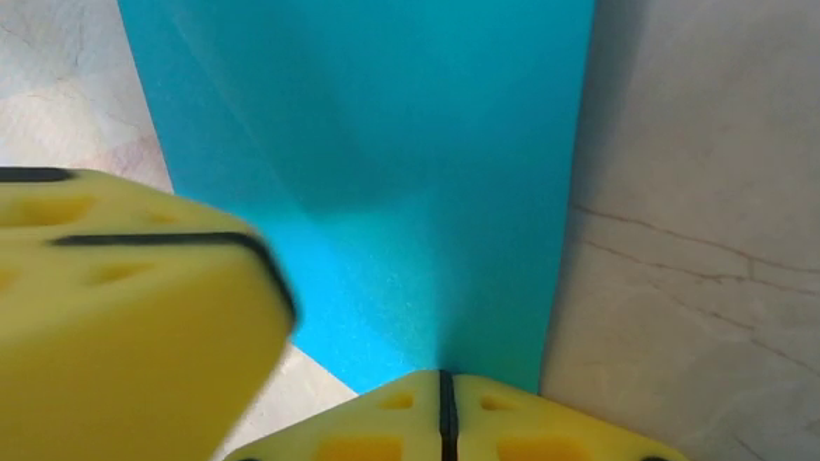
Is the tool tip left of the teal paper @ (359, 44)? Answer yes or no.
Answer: No.
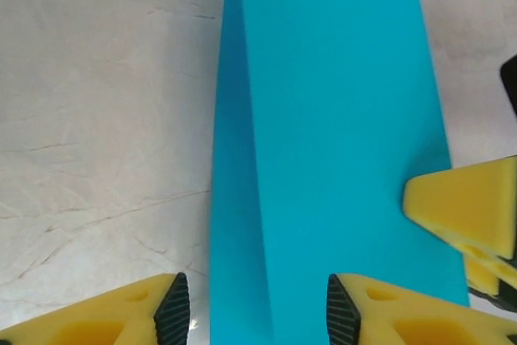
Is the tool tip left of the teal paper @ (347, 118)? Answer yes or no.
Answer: Yes.
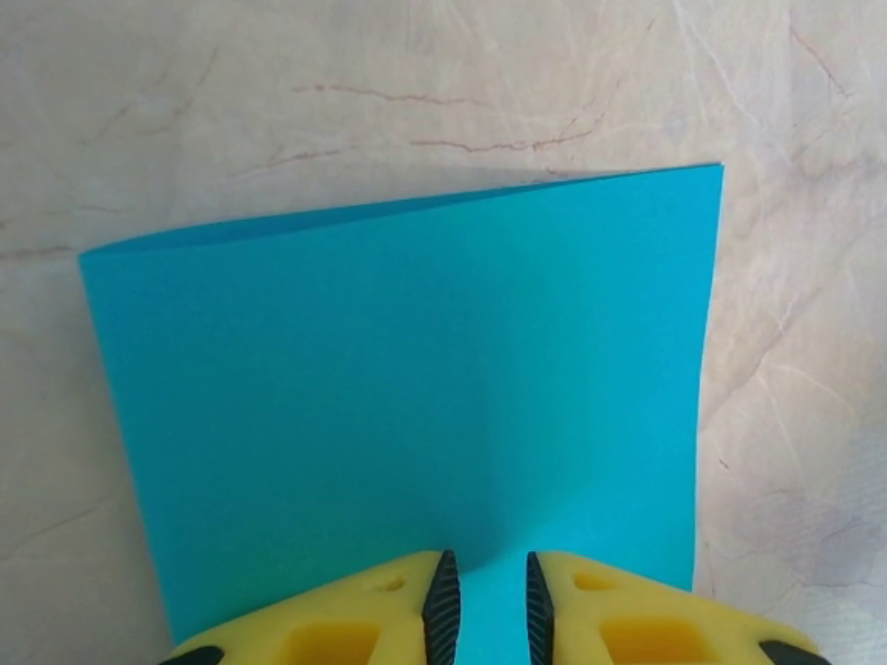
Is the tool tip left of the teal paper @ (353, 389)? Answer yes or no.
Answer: No.
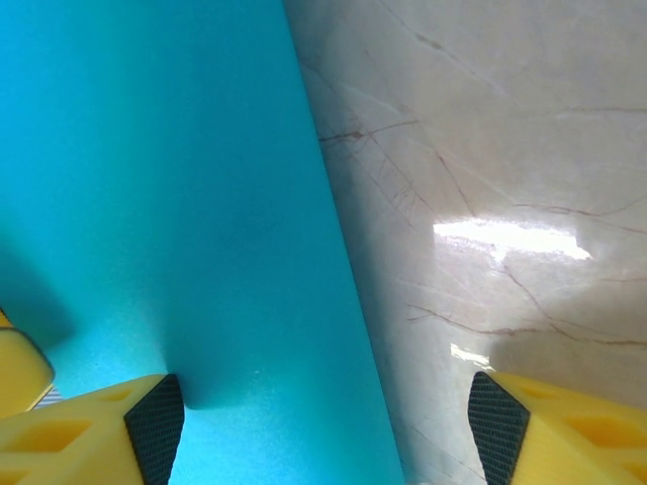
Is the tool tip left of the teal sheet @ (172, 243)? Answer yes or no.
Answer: No.
